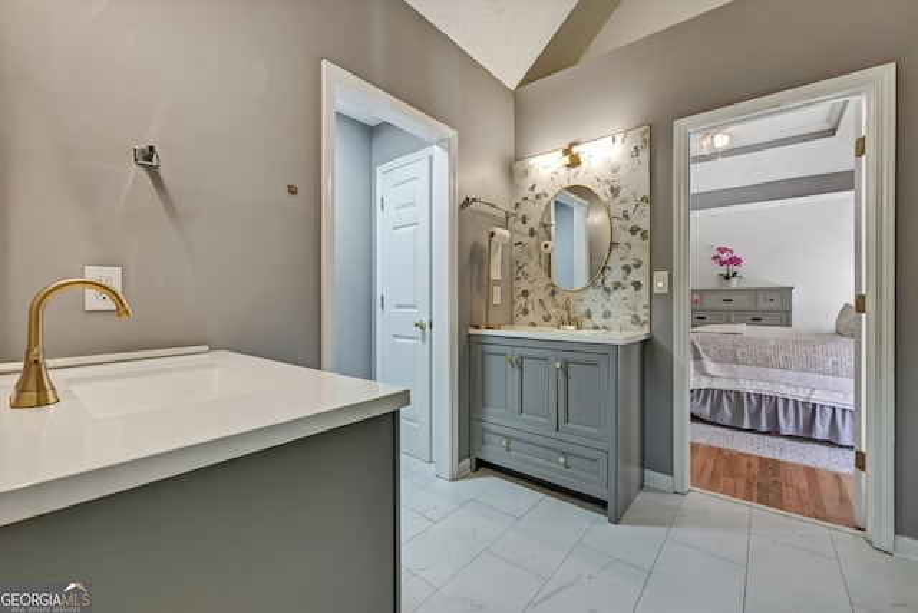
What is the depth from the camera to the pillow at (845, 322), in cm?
349.4
